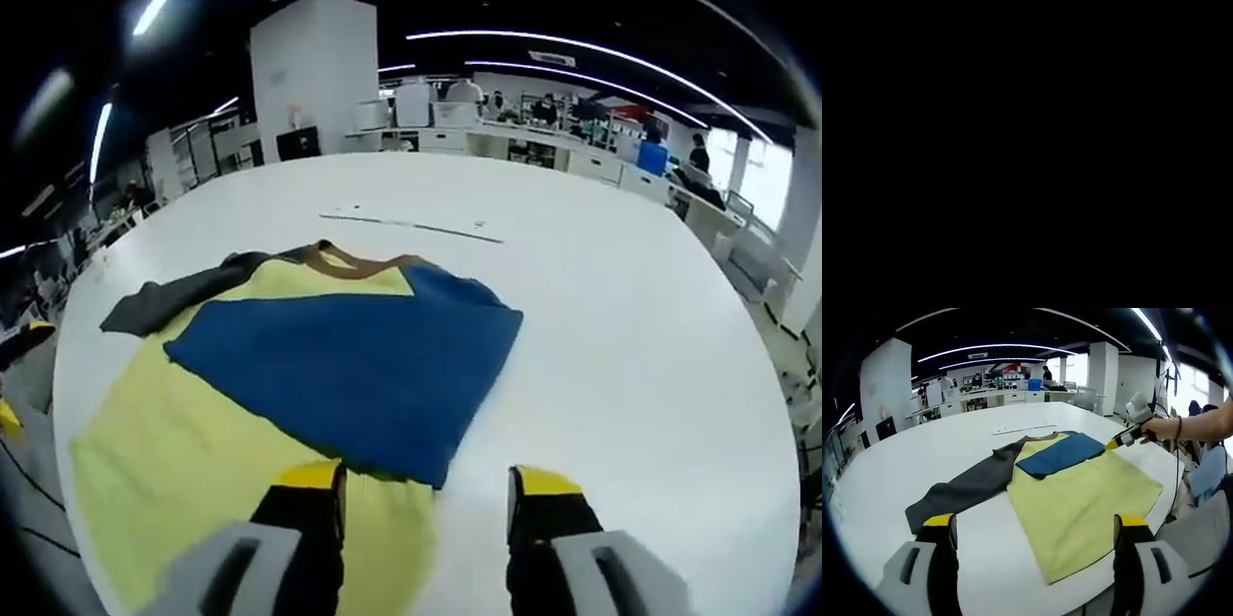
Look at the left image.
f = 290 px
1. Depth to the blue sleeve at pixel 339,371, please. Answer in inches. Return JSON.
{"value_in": 7}
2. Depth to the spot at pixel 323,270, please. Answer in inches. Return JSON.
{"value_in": 11}
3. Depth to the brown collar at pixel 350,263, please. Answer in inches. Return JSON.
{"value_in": 12}
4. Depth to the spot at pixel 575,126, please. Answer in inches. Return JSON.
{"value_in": 147}
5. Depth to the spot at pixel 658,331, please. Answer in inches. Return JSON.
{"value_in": 8}
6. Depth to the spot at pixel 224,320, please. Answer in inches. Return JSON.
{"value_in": 9}
